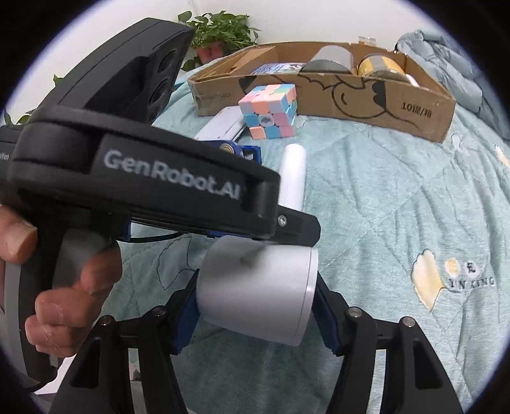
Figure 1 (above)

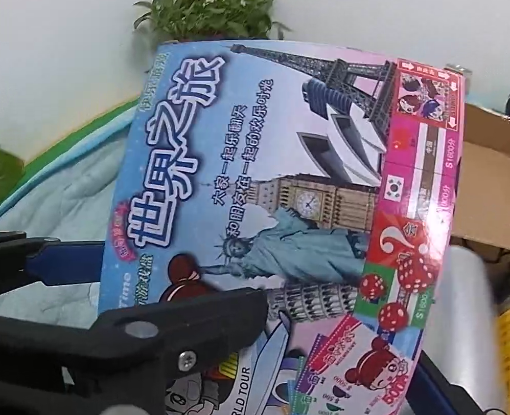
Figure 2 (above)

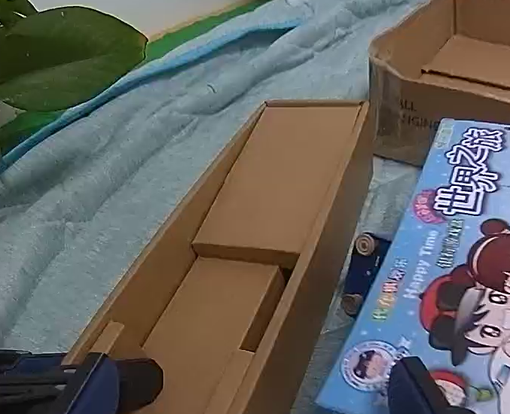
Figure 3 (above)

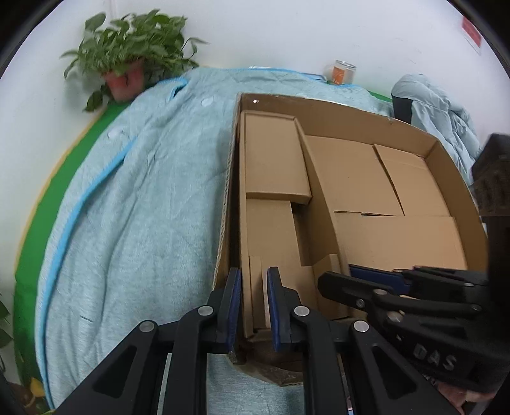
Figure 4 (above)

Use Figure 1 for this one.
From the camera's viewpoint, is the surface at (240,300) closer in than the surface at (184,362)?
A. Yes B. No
A
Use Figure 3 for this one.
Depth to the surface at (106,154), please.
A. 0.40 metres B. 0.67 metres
A
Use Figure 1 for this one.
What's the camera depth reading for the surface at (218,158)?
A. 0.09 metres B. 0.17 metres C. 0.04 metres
C
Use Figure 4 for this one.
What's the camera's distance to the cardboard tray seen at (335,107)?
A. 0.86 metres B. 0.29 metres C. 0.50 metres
B
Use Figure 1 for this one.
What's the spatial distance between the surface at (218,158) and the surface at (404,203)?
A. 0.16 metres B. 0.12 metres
A
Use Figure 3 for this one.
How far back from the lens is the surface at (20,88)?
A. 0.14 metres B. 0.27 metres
B
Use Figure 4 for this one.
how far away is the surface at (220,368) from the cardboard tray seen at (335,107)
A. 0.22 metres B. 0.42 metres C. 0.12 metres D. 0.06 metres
B
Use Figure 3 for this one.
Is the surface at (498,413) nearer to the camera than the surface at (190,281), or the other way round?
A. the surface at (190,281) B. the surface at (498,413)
B
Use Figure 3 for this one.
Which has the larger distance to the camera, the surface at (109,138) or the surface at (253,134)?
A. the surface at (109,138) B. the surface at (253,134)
A
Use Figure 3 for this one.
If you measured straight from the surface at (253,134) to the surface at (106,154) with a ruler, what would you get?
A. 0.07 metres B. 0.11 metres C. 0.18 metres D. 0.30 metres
C
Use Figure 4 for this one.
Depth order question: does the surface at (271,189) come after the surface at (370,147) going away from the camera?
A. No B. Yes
A
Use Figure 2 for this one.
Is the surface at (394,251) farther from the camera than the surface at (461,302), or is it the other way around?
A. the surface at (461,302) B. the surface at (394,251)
A
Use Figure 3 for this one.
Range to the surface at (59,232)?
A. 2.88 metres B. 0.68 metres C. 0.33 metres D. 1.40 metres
C
